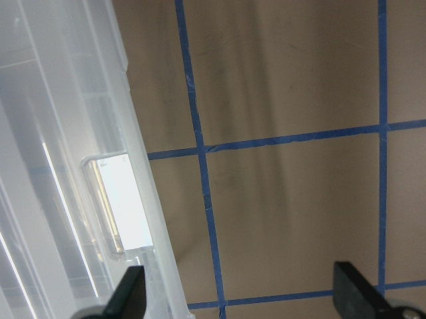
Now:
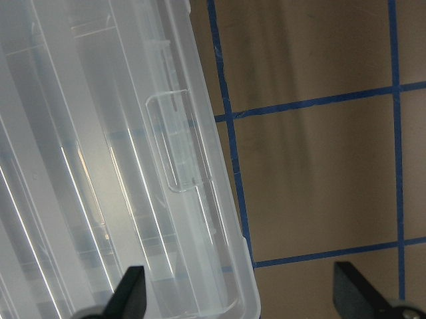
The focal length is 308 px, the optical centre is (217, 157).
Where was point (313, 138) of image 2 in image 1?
[291, 176]
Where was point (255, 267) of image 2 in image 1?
[226, 305]
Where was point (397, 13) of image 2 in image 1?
[388, 46]
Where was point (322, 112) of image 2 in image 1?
[302, 149]
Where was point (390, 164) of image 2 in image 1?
[373, 206]
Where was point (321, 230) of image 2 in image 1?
[297, 271]
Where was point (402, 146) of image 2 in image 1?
[387, 188]
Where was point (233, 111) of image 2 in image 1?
[205, 145]
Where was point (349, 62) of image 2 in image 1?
[332, 97]
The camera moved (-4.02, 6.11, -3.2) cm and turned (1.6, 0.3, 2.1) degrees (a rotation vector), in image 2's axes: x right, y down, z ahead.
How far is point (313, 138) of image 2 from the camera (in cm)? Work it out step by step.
Same point in image 1: (291, 176)
Lens distortion: small
Without the rotation = (291, 176) rotated by (-1.6, -0.3, -2.1) degrees = (290, 182)
Shift in y = 182 − 138 = 44 px
Pixels from centre = 182 − 157 = 25 px
Depth = (focal length × move down − pixels from centre × move ahead) / shift = (308 × 6.11 − 25 × (-3.2)) / 44 = (1881.88 − (-80)) / 44 = 1961.88 / 44 = 44.6 cm
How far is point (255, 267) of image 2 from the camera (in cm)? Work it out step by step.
Same point in image 1: (226, 305)
Lens distortion: small
Without the rotation = (226, 305) rotated by (-1.6, -0.3, -2.1) degrees = (230, 315)
Shift in y = 315 − 267 = 48 px
Pixels from centre = 315 − 157 = 158 px
Depth = (focal length × move down − pixels from centre × move ahead) / shift = (308 × 6.11 − 158 × (-3.2)) / 48 = (1881.88 − (-505.6)) / 48 = 2387.48 / 48 = 49.7 cm
